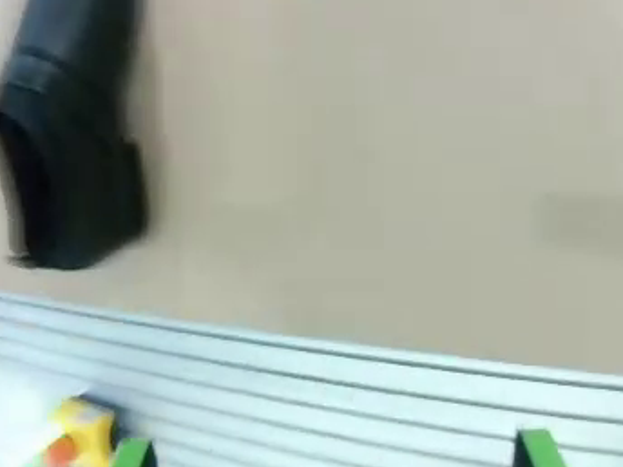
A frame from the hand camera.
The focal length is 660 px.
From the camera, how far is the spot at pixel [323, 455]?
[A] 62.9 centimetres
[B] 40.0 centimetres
A
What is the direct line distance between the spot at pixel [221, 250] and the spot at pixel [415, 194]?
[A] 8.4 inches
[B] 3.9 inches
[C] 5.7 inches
C
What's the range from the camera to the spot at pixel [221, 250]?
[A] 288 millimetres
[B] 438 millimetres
B
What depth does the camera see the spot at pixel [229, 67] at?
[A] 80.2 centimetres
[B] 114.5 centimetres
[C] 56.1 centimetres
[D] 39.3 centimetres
D
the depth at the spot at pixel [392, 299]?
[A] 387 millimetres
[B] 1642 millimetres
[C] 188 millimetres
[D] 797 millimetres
A
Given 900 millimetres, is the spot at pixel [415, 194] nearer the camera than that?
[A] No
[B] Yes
B
